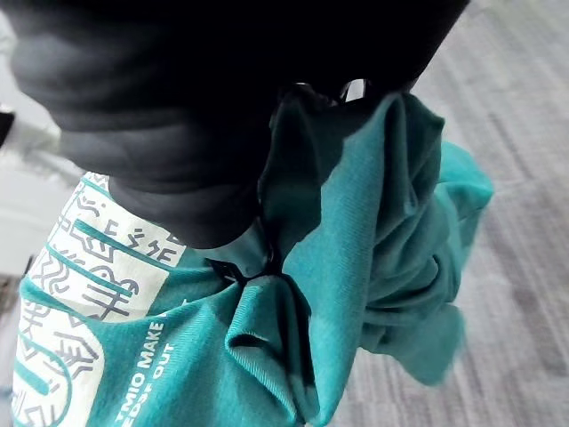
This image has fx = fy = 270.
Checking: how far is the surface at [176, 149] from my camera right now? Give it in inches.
2 inches
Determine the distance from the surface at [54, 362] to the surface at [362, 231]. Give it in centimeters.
11 centimeters
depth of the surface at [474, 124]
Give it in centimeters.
72 centimeters
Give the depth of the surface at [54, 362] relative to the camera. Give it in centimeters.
9 centimeters
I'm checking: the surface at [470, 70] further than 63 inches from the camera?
No
